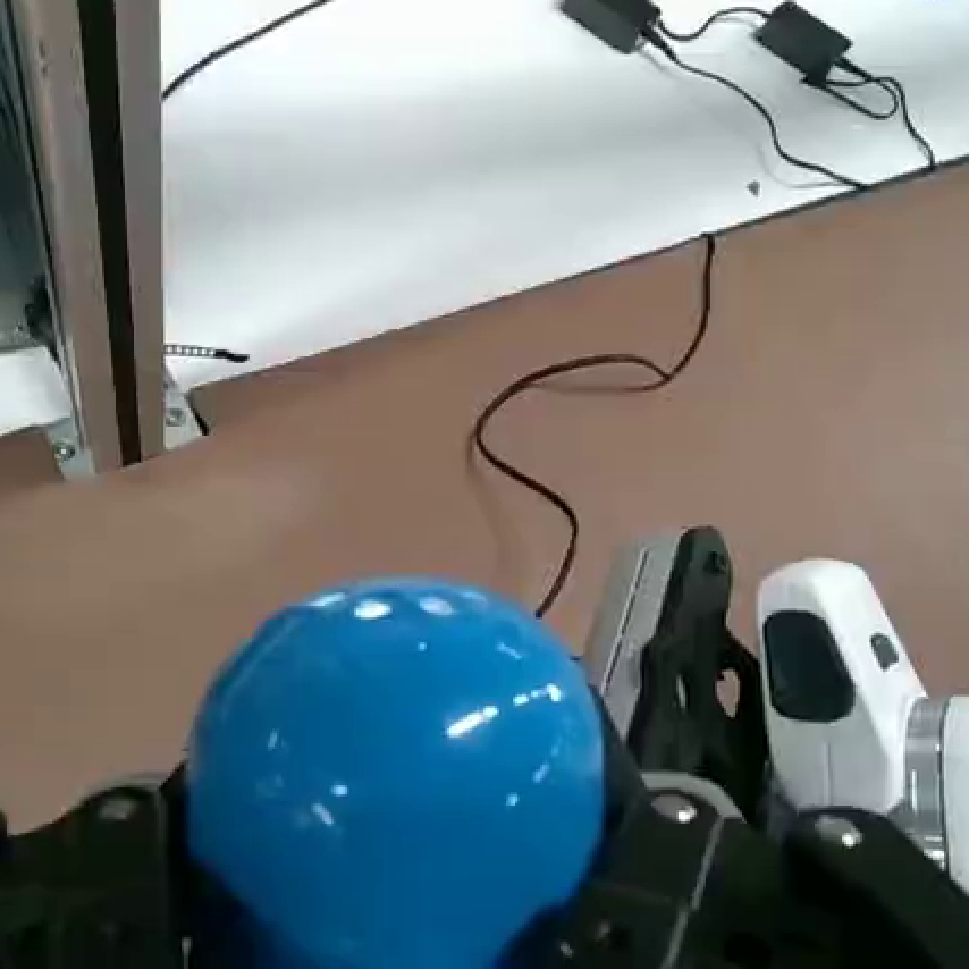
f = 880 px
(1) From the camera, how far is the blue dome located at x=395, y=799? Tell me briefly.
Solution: Somewhere near 3.9 in.
